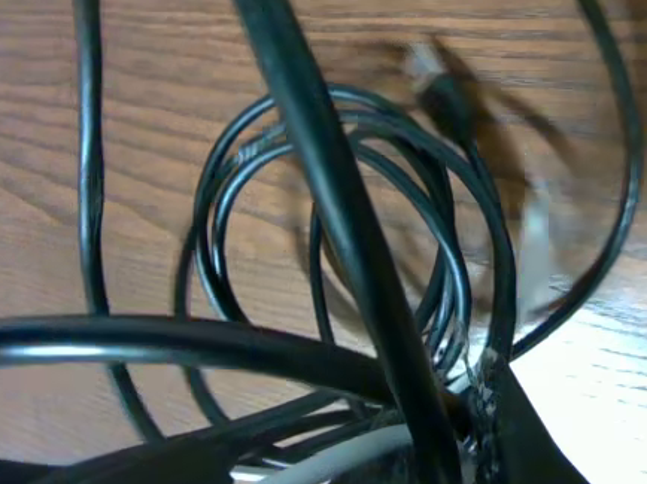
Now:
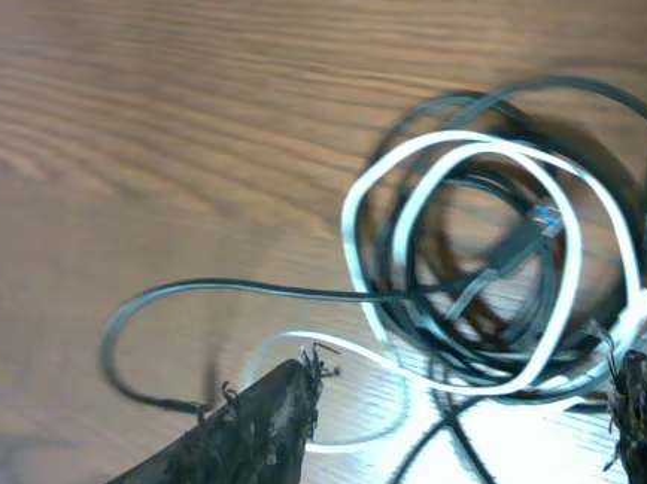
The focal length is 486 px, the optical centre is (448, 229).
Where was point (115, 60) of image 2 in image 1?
[11, 41]
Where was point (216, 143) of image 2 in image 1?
[159, 146]
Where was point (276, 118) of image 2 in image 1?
[231, 102]
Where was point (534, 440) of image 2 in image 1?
out of view
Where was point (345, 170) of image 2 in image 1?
hidden
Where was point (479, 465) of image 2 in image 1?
out of view
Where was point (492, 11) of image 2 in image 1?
out of view
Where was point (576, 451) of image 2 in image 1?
out of view
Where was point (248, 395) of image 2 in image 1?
on the gripper
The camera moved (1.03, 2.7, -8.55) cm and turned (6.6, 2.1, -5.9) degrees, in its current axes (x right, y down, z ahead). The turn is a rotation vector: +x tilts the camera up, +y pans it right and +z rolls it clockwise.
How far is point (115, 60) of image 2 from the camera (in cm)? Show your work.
Same point in image 1: (11, 41)
Lens distortion: small
With the camera's turn undone = (11, 41) rotated by (-6.6, -2.1, 5.9) degrees = (16, 54)
Shift in x = 16 - 115 = -99 px
Pixels from centre = 16 - 448 = -432 px
Depth = (focal length * move right - pixels from centre * move ahead) / shift = (486 * 1.03 - (-432) * (-8.55)) / (-99) = (500.58 - 3693.6) / (-99) = -3193.02 / (-99) = 32.3 cm
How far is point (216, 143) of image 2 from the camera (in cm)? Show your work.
Same point in image 1: (159, 146)
Lens distortion: small
With the camera's turn undone = (159, 146) rotated by (-6.6, -2.1, 5.9) degrees = (147, 171)
Shift in x = 147 - 216 = -69 px
Pixels from centre = 147 - 448 = -301 px
Depth = (focal length * move right - pixels from centre * move ahead) / shift = (486 * 1.03 - (-301) * (-8.55)) / (-69) = (500.58 - 2573.55) / (-69) = -2072.97 / (-69) = 30.0 cm
